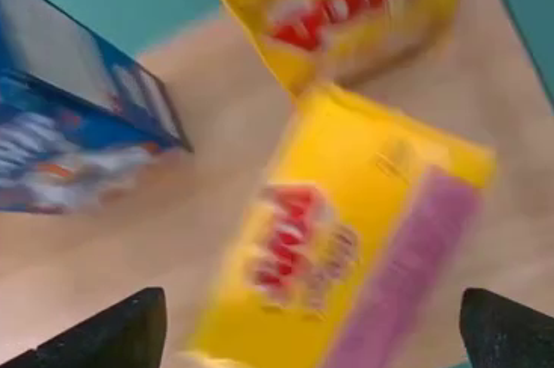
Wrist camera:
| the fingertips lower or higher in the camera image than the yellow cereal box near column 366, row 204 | lower |
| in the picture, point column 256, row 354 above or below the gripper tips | below |
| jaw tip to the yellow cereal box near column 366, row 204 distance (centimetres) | 3 |
